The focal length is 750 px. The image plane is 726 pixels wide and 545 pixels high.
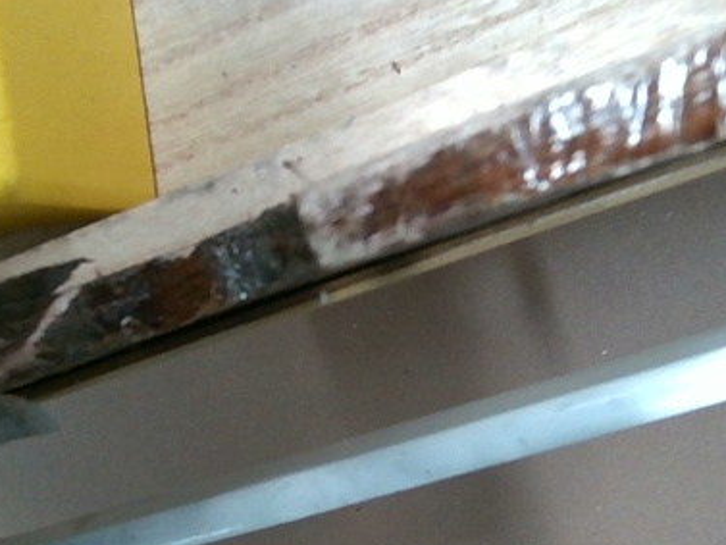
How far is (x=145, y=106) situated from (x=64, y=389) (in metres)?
0.070

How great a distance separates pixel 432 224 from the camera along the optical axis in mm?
71

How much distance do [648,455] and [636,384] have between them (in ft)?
0.526

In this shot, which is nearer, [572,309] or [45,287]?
[45,287]

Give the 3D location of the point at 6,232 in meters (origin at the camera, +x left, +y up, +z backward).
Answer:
(0.073, 0.008, -0.147)

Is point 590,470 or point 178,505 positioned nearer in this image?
point 178,505

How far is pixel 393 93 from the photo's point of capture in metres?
0.138

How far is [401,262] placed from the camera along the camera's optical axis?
0.091 metres

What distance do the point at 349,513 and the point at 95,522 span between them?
0.156 meters

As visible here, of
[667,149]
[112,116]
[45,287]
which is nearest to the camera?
[667,149]

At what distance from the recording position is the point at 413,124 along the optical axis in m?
0.136

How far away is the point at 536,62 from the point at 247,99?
0.173 ft

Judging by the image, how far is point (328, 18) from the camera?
140 mm

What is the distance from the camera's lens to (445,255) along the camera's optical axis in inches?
3.82

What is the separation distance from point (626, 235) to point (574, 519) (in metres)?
0.096

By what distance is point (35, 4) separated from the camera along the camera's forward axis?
0.109 metres

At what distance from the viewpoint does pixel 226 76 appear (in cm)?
14.4

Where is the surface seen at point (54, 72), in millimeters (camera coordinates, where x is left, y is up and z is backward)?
(47, 31, -112)

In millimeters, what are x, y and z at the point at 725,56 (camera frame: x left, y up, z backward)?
(-30, 18, -67)

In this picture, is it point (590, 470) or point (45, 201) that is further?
point (590, 470)

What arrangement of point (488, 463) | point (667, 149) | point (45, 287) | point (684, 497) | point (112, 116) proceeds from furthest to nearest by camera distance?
point (684, 497), point (112, 116), point (488, 463), point (45, 287), point (667, 149)

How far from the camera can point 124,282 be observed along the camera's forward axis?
0.291 ft

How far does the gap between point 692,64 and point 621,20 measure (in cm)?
7.0
